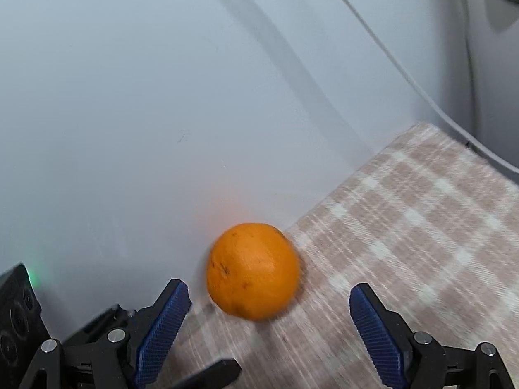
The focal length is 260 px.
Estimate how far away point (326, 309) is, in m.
0.158
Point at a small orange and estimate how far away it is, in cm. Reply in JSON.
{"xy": [254, 269], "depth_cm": 14.5}
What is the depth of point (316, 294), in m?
0.167
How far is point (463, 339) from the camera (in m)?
0.100
